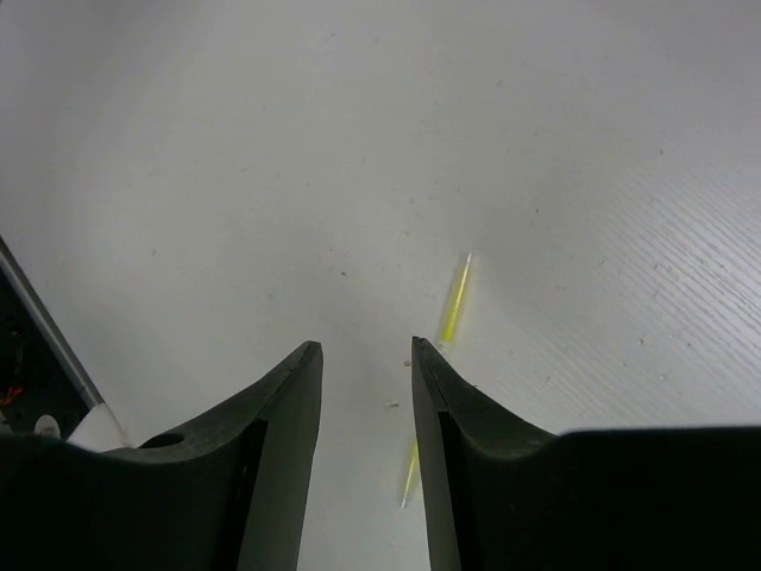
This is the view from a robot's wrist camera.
### how much left or right till im lined up with the thin yellow pen located at x=454, y=299
Write numbers in words.
five centimetres right

### Moving forward 3.8 centimetres along where it's aimed, does the hand stay short of the thin yellow pen located at x=454, y=299? True or false?
true

